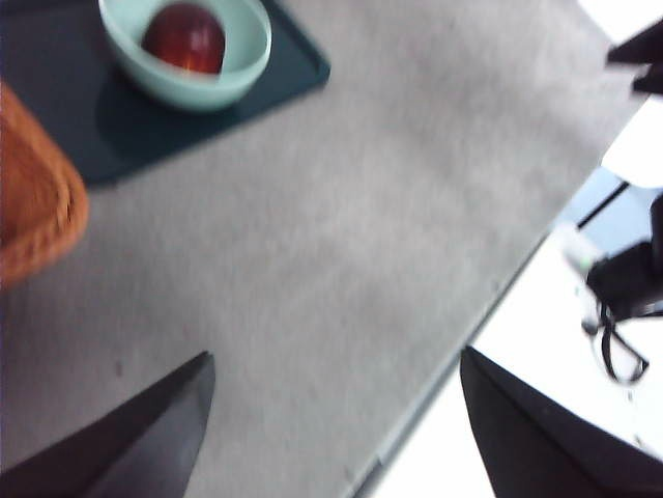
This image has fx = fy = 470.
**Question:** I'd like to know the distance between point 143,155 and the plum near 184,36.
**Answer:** 9.2 centimeters

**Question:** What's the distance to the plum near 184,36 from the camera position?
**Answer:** 34.6 centimeters

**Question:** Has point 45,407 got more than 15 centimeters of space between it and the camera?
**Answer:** yes

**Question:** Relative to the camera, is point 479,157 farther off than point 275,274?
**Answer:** yes

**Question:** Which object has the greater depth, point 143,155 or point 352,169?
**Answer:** point 352,169

